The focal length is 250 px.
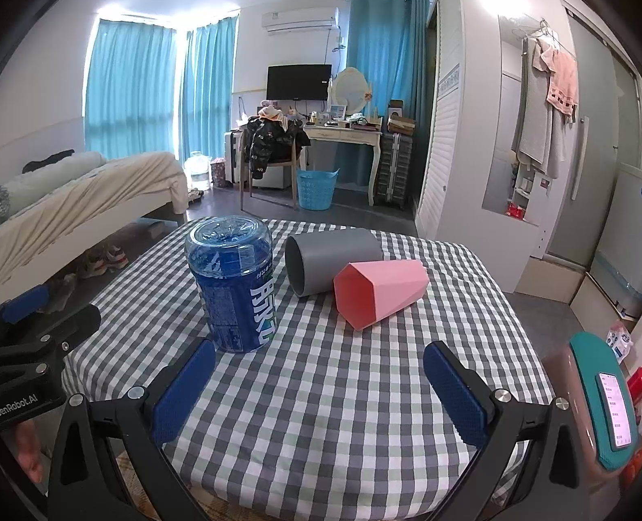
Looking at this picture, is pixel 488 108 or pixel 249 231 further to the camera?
pixel 488 108

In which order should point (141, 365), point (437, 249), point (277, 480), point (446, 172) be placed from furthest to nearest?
point (446, 172), point (437, 249), point (141, 365), point (277, 480)

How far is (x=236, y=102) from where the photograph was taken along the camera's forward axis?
259.2 centimetres

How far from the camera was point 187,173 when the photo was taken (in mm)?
2496

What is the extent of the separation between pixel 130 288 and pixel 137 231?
179.0cm

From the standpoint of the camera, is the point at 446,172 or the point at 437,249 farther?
the point at 446,172

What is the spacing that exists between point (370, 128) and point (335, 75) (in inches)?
32.92

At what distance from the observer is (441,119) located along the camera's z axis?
1316mm

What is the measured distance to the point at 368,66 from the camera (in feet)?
6.641

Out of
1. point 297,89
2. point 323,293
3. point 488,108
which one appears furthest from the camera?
point 297,89

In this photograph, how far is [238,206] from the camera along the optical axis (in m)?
2.119

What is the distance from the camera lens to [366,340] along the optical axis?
9.36 inches

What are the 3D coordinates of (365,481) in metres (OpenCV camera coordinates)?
(0.030, 0.148, 0.117)

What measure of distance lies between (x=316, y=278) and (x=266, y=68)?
3.129 m

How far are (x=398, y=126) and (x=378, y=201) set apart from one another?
0.766 m

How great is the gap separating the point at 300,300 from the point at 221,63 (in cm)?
369.6

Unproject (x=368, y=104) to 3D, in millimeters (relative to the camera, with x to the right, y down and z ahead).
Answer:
(486, -1624, 2195)

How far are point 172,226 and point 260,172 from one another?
80.7 centimetres

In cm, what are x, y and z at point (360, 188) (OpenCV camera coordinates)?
(42.5, -78.4, 260.7)

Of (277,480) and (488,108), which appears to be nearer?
(277,480)

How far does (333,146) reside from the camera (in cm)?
246.7

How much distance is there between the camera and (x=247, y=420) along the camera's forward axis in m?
0.154

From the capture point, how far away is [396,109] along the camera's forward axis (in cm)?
214.8
